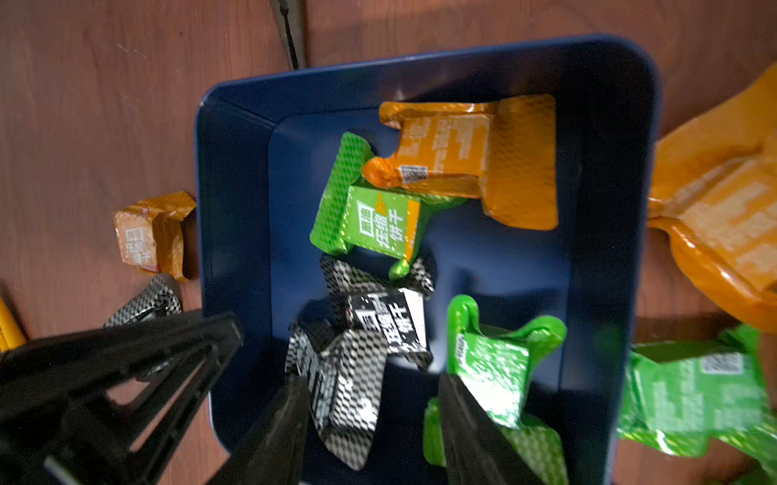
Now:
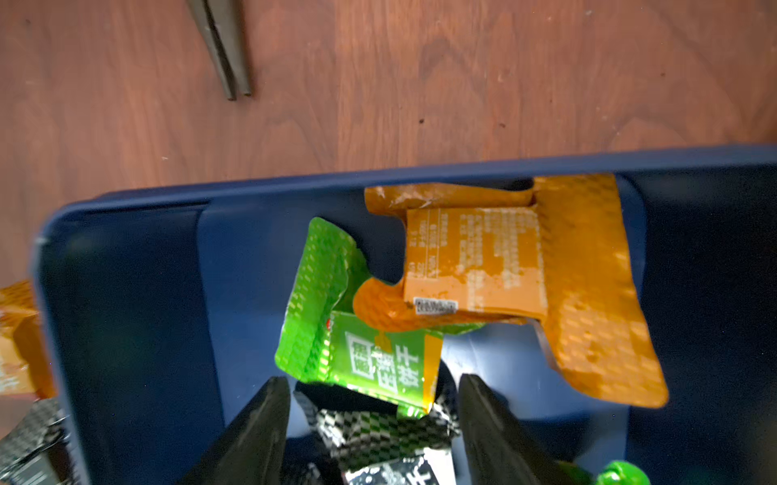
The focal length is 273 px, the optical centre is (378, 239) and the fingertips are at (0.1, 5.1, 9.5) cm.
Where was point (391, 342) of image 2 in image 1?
[386, 206]
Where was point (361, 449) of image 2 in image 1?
[361, 290]
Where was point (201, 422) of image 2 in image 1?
[258, 285]
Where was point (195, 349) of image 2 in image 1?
[260, 232]
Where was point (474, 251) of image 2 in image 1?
[443, 139]
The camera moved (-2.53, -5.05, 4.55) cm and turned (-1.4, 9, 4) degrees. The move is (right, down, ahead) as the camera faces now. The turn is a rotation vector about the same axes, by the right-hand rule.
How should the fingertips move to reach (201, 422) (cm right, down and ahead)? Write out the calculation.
In image 1: (258, 285)
Lens distortion: small
With the camera's turn undone = (258, 285) rotated by (1.4, -9, -4) degrees = (207, 292)
Disparity in y = 292 - 422 = -130 px
Pixels from centre = 292 - 239 = 53 px
Depth = (focal length × move down - pixels from centre × move ahead) / disparity = (273 × (-5.05) - 53 × 4.55) / (-130) = (-1378.65 - 241.15) / (-130) = -1619.8 / (-130) = 12.5 cm
Right of the camera ≈ -8.1 cm
Down from the camera ≈ 7.8 cm
Offset = (right, down, depth) - fingertips = (-8.1, 7.8, 12.5) - (0.1, 5.1, 9.5) = (-8.2, 2.7, 3.0) cm
Would closing now pinch that exact spot? no
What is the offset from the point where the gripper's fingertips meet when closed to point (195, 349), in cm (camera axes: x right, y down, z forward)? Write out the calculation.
In image 1: (260, 232)
Lens distortion: small
With the camera's turn undone = (260, 232) rotated by (1.4, -9, -4) degrees = (204, 235)
Disparity in y = 235 - 349 = -114 px
Pixels from centre = 235 - 239 = -4 px
Depth = (focal length × move down - pixels from centre × move ahead) / disparity = (273 × (-5.05) - (-4) × 4.55) / (-114) = (-1378.65 - (-18.2)) / (-114) = -1360.45 / (-114) = 11.9 cm
Right of the camera ≈ -8.0 cm
Down from the camera ≈ 4.5 cm
Offset = (right, down, depth) - fingertips = (-8.0, 4.5, 11.9) - (0.1, 5.1, 9.5) = (-8.1, -0.6, 2.4) cm
Would closing now pinch that exact spot? no
